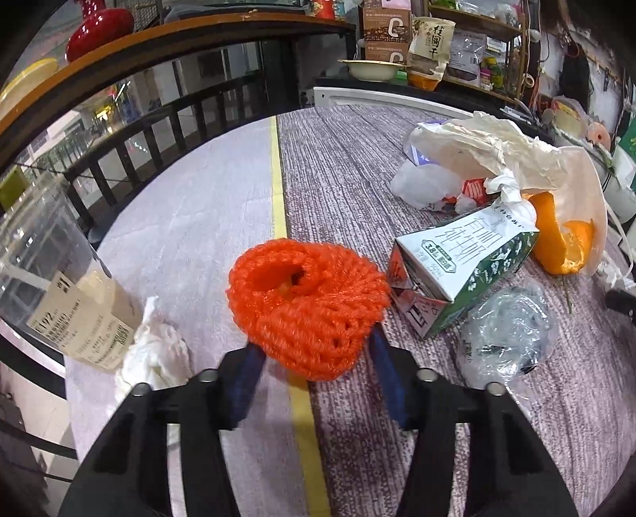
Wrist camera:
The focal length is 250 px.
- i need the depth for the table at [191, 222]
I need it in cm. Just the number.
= 22.0
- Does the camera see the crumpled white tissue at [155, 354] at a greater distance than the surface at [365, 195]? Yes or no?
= no
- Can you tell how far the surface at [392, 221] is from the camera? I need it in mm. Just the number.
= 199
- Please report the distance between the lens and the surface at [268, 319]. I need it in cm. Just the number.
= 9.6
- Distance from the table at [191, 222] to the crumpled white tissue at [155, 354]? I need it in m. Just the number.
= 0.159
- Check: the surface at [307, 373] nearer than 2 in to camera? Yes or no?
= no
